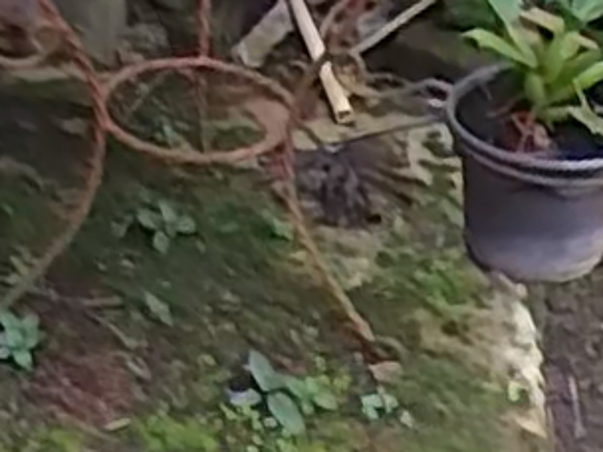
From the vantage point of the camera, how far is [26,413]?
1.200 metres

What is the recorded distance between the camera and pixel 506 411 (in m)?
1.284

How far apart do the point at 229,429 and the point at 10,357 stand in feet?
0.740

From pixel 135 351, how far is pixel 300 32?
70.7 centimetres

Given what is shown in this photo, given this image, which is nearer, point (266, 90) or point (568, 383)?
point (568, 383)

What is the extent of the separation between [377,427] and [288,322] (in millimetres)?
156

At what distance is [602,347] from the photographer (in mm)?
1487

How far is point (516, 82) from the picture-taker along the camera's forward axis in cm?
108.3

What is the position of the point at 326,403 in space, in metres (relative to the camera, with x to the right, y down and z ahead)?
(0.023, 0.168, 1.248)

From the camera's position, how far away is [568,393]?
4.628ft

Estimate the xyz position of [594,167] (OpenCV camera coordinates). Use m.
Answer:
(0.222, -0.044, 1.036)

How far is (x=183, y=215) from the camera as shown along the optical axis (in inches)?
57.23

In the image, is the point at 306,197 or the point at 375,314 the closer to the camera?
the point at 375,314

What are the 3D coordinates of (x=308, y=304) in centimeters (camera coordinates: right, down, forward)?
(0.7, 8.0, 134.5)

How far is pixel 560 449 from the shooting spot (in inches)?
53.59

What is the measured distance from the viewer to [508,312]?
141.8 centimetres

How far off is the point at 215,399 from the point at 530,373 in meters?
0.332

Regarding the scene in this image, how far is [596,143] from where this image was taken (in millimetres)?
1055

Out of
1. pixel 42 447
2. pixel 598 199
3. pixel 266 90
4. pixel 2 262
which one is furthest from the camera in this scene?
pixel 266 90

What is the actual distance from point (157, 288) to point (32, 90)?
310mm

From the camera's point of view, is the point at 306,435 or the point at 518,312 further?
the point at 518,312

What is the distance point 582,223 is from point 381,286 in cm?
37.0

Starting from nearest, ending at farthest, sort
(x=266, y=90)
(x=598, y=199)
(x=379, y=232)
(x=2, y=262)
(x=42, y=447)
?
1. (x=598, y=199)
2. (x=42, y=447)
3. (x=2, y=262)
4. (x=379, y=232)
5. (x=266, y=90)
